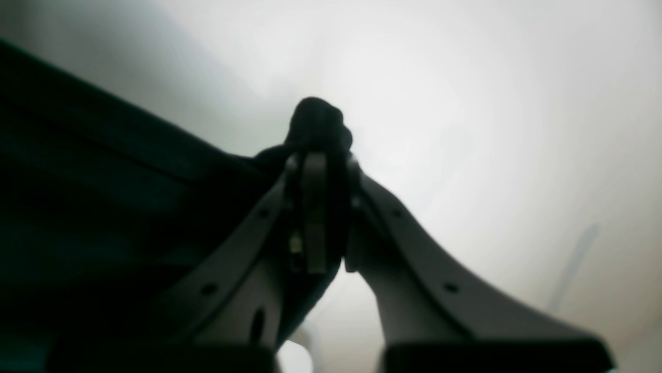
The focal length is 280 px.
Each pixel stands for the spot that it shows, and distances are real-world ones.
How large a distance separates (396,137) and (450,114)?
10.5cm

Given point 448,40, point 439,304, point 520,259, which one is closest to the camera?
point 439,304

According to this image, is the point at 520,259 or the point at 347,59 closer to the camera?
the point at 347,59

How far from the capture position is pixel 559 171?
0.570 metres

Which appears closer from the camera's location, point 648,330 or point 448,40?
point 448,40

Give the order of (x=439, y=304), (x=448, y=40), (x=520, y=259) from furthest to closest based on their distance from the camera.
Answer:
(x=520, y=259) → (x=448, y=40) → (x=439, y=304)

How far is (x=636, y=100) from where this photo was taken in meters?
0.512

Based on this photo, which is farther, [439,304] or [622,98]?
[622,98]

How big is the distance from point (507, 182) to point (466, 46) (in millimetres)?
283

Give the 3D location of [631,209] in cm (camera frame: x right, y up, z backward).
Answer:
(65.9, -4.9, -61.2)

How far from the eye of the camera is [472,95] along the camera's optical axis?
0.504 metres

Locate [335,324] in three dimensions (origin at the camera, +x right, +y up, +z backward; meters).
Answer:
(0.013, -0.397, -0.819)

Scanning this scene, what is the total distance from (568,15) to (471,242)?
0.456 m

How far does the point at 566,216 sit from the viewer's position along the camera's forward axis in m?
0.621

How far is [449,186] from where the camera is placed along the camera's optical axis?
0.580 metres

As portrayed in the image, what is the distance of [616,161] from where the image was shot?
1.848ft

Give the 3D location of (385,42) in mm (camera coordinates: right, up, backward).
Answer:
(90, 239, -469)

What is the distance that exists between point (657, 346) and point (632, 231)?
517 millimetres

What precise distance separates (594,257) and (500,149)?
1.344 feet

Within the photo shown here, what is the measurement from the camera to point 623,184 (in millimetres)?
585

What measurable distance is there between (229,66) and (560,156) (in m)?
0.645

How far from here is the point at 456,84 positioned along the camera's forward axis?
0.497 m

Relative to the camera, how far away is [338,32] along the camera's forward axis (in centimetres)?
46.1
